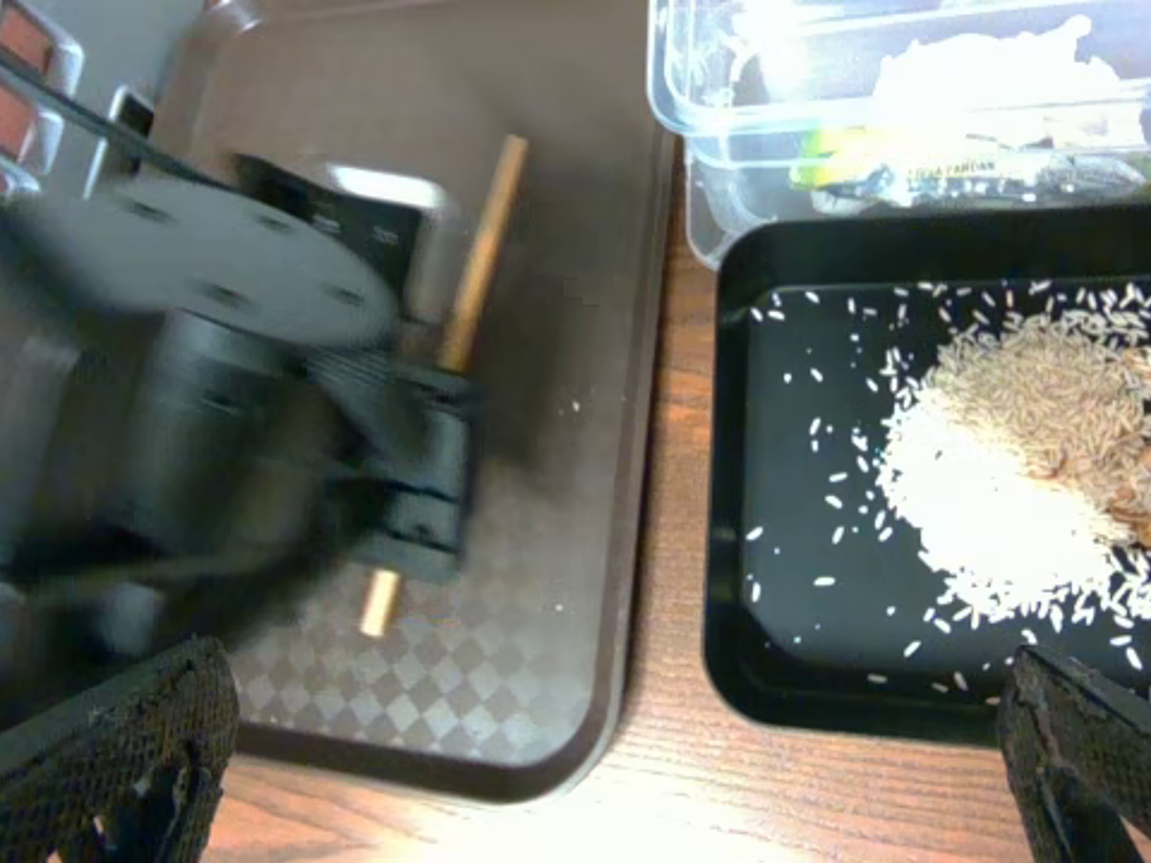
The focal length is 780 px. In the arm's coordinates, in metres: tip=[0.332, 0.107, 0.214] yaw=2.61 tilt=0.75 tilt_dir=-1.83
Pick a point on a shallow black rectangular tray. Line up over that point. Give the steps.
Shallow black rectangular tray: at (797, 643)
Where the gripper would land: (749, 679)
Gap right in the image ≈ 0.019 m
Gap up in the image ≈ 0.013 m
Image right, in the arm's axes = (cos(yaw), sin(yaw)) = (cos(2.61), sin(2.61)) = (-0.862, 0.507)
Image up, in the arm's axes = (-sin(yaw), cos(yaw)) = (-0.507, -0.862)
Move = gap right · image right + gap up · image up = 0.019 · (-0.862, 0.507) + 0.013 · (-0.507, -0.862) = (-0.023, -0.002) m
Target = tip + move = (0.332, 0.107) + (-0.023, -0.002) = (0.309, 0.105) m
Length of the move = √((-0.023)² + (-0.002)²) = 0.023 m
Lined up before the move (within 0.02 m)? 0.023 ≥ 0.02, so no
